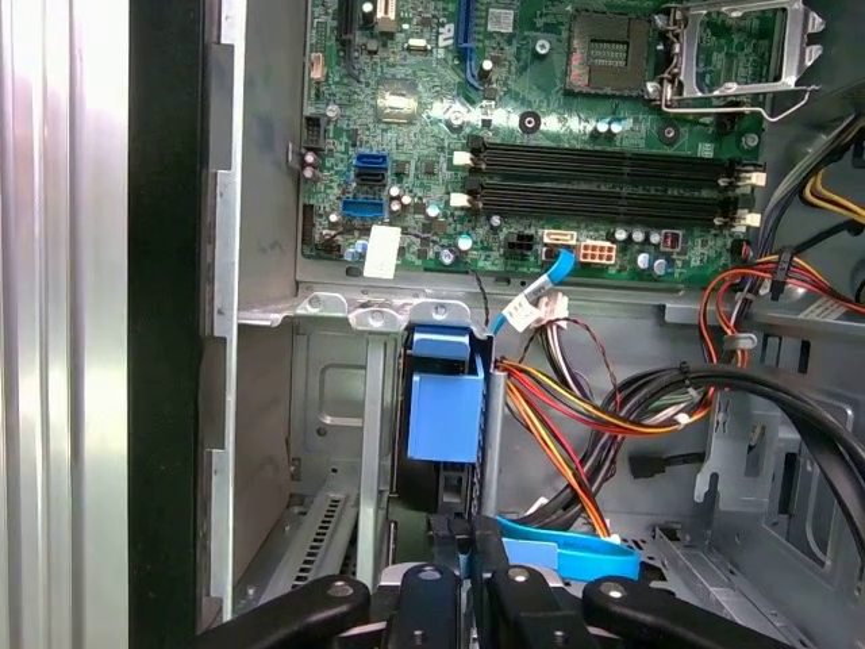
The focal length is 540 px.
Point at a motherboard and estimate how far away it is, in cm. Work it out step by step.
Position in the image: (493, 129)
Opposite edges: (305, 122), (759, 148)
Apparent size = sqrt((759 - 305)^2 + (148 - 122)^2) = 455 px
Physical size: about 24.5 cm
Depth = focal length * physical size / apparent size = 540 * 24.5 / 455 = 29.1 cm
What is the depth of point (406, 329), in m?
0.161
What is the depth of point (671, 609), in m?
0.097
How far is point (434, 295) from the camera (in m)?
0.296
